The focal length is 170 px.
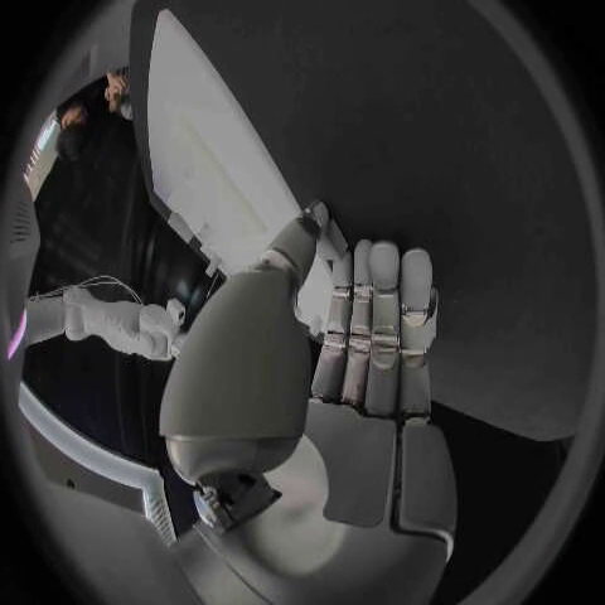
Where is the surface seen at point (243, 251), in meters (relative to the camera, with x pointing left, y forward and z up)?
(0.092, 0.243, 0.061)

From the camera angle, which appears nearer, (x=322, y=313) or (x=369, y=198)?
(x=369, y=198)

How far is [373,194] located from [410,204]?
21mm

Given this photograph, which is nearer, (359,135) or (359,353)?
(359,135)

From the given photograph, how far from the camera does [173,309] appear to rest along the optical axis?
376 mm

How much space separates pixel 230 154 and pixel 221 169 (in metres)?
0.024

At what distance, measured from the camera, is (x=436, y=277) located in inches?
4.02

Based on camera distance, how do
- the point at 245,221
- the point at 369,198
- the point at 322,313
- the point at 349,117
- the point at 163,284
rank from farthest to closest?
the point at 163,284 > the point at 322,313 > the point at 245,221 > the point at 369,198 > the point at 349,117

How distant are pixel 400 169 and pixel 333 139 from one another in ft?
0.119

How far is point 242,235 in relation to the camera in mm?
204

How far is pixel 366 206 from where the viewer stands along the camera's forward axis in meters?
0.096

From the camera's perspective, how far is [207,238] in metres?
0.287

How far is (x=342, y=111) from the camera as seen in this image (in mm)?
61

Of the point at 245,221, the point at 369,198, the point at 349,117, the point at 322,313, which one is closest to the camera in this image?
the point at 349,117

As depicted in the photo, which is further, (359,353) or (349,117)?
(359,353)

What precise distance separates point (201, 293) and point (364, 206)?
1430 mm

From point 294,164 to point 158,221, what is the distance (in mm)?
1251

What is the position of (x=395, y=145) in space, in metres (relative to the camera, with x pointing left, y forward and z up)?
(-0.041, 0.061, 0.058)

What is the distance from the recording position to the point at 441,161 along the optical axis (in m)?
0.053

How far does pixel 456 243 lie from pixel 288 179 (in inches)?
4.49

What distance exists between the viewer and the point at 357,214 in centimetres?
10.4

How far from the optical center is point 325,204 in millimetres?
112

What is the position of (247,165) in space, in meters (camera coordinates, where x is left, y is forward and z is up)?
(0.045, 0.112, 0.084)
